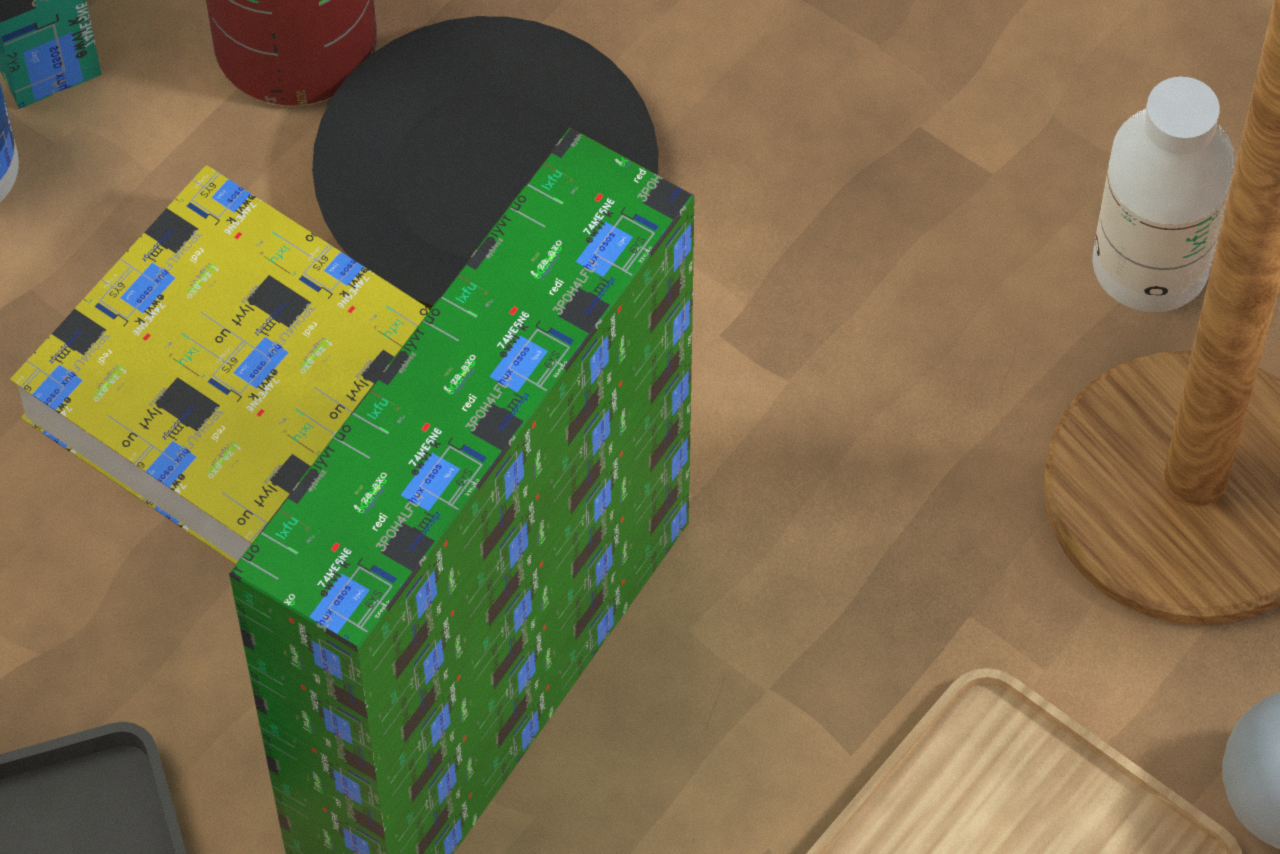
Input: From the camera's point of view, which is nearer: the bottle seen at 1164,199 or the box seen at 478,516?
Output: the box
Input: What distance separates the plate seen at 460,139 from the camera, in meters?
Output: about 1.88 m
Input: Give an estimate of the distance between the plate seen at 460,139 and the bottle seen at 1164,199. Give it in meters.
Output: about 0.32 m
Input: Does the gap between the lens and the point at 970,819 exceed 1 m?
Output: yep
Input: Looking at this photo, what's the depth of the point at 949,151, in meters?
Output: about 1.88 m
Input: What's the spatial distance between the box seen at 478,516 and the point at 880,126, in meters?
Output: about 0.44 m
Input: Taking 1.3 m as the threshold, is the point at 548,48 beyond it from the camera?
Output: yep
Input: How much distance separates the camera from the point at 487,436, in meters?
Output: about 1.51 m
